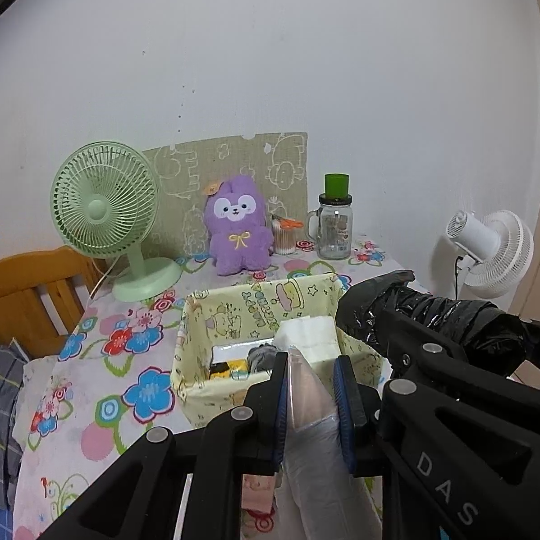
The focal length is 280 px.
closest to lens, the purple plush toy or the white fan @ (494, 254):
the purple plush toy
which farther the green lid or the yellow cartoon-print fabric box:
the green lid
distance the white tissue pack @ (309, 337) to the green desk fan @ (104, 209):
37.9 cm
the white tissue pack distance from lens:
30.8 cm
